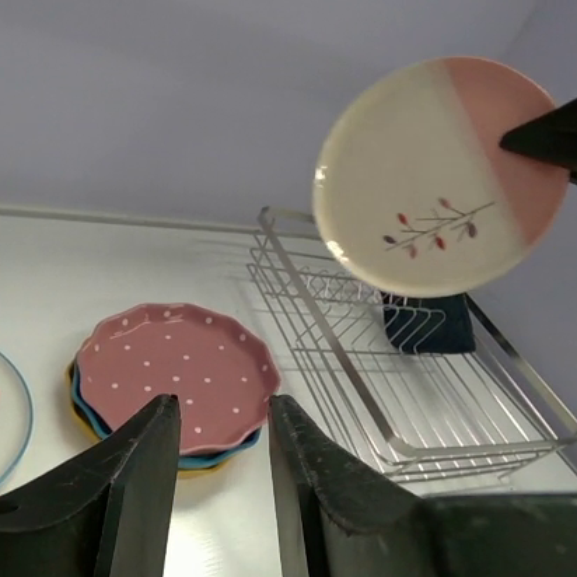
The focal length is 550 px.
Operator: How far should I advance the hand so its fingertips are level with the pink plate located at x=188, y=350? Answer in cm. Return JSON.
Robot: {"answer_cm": 27.2}
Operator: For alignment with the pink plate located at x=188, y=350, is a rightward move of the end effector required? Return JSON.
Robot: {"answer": false}
